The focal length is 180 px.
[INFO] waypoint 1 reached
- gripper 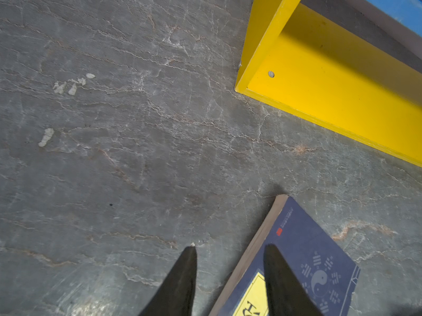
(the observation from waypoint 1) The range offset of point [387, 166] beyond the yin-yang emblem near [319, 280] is 7.7 cm.
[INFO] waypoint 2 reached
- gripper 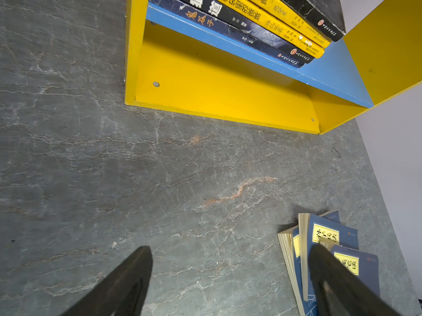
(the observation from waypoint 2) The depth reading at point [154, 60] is 30.7 cm.
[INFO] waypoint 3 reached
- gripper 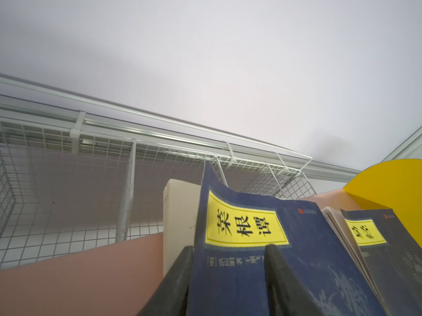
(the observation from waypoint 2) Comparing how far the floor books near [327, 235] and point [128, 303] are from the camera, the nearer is point [128, 303].
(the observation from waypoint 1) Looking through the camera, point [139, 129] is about 19.3 cm away.
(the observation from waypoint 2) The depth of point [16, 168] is 20.4 cm.
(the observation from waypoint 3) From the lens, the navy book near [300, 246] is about 13.8 cm away.
